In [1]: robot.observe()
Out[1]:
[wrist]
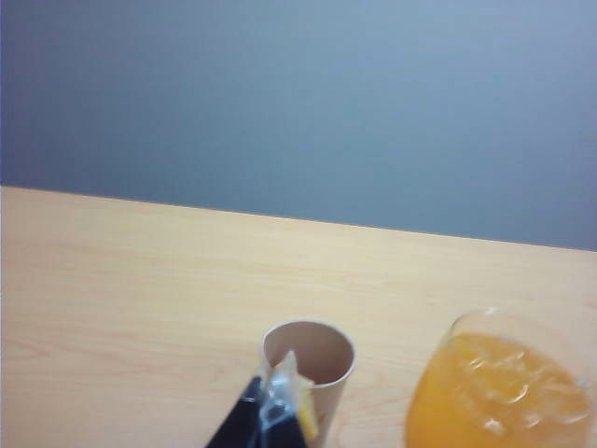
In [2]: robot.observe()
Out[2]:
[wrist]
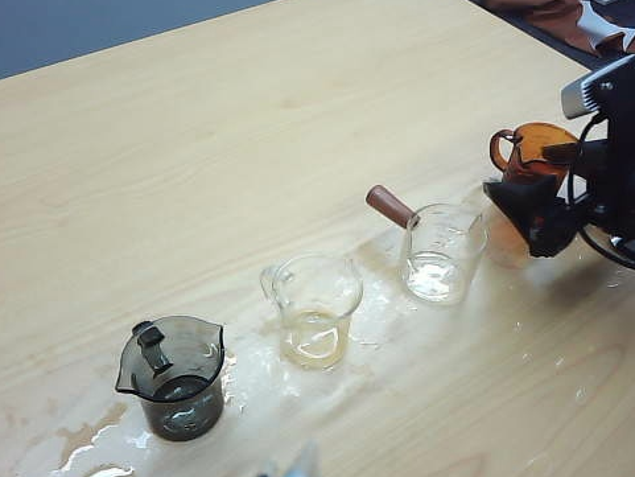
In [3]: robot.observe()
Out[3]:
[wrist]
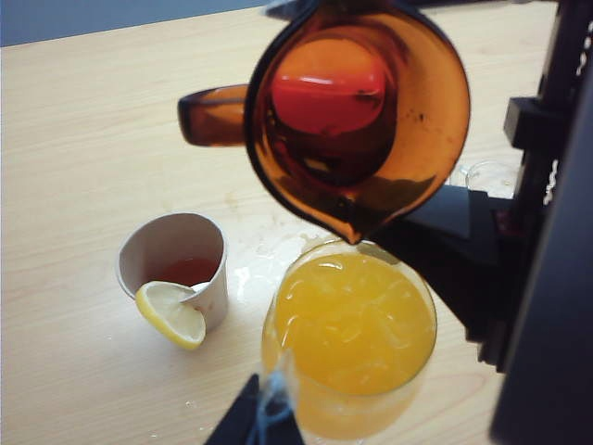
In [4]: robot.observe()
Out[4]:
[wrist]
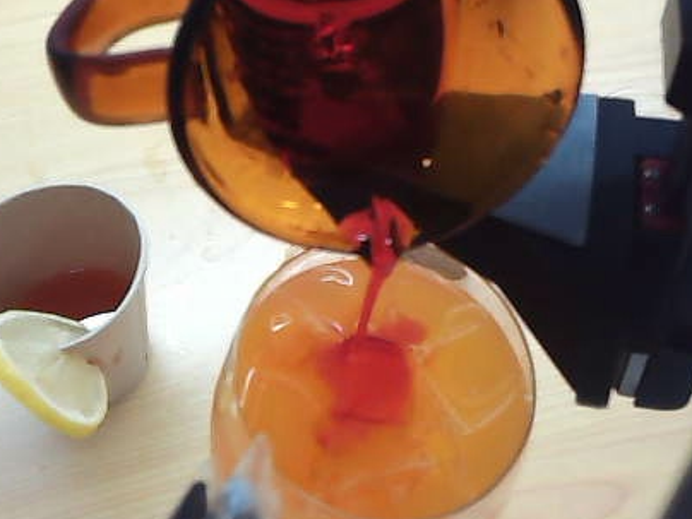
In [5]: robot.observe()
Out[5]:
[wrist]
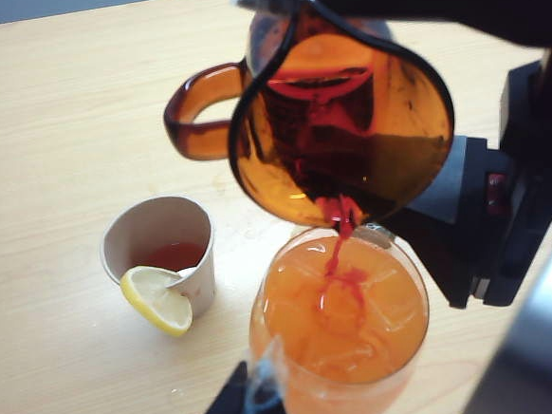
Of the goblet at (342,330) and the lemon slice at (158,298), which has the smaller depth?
The goblet is in front.
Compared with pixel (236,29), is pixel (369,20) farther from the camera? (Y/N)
N
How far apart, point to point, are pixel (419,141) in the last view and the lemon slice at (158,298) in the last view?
roughly 0.206 m
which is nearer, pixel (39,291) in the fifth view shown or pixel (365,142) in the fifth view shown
Pretty sure it's pixel (365,142) in the fifth view shown.
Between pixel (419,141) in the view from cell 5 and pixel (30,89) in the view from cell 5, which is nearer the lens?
Pixel (419,141) in the view from cell 5 is closer to the camera.
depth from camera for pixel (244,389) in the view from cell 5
0.086 m from the camera.
